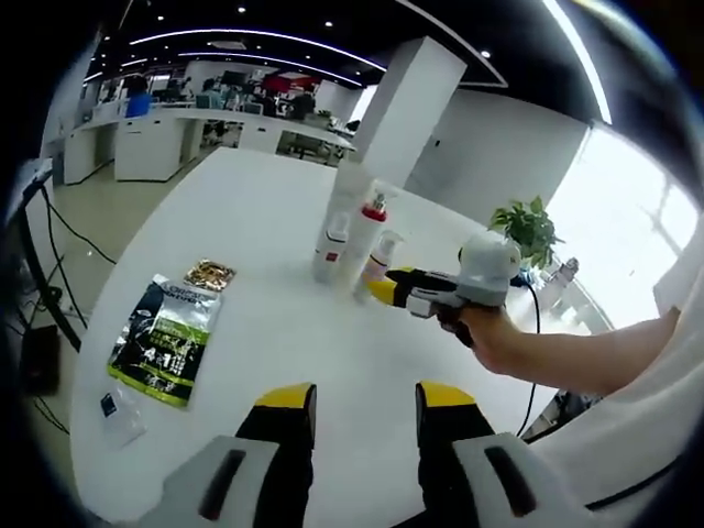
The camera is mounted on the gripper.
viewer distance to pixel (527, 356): 0.21m
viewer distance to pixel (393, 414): 0.24m
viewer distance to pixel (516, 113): 1.93m
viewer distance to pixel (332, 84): 4.21m
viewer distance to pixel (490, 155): 2.35m
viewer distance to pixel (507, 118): 2.05m
